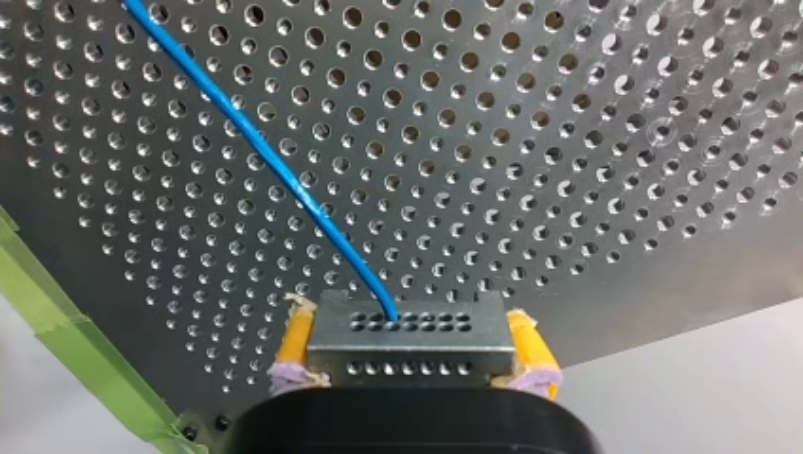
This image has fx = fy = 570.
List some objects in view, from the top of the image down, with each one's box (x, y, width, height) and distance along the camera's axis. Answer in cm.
1. perforated metal sheet: [0, 0, 803, 418], 28.7 cm
2. green tape: [0, 206, 208, 248], 36.2 cm

